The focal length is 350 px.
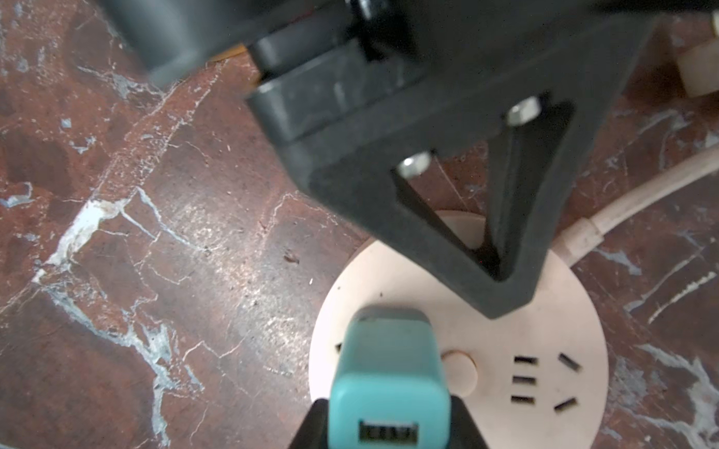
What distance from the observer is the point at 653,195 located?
12.9cm

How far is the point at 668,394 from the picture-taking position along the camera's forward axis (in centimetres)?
13.7

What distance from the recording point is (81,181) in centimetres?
16.0

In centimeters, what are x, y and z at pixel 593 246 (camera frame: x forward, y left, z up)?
(12.7, -8.9, -0.8)

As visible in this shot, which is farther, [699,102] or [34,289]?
[34,289]

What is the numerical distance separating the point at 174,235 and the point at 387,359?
0.382ft

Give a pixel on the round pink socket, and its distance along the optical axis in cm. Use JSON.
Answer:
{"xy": [543, 383], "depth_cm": 11.4}

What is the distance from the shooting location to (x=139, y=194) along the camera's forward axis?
0.515ft

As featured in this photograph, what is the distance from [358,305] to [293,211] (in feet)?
0.169

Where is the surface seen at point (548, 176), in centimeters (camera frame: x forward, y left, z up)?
(7.2, -4.1, 1.0)

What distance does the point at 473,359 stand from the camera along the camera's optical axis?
0.381 ft

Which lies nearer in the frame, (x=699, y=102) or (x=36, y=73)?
(x=699, y=102)

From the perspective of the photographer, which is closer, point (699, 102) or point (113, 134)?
point (699, 102)

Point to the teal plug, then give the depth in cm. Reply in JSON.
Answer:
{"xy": [385, 361], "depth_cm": 8.1}

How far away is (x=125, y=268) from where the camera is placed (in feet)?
0.526

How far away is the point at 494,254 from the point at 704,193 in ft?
0.342

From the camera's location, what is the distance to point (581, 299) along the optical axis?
0.111m

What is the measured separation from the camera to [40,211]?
0.535ft

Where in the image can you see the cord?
[650,200]

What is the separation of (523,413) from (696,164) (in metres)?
0.111
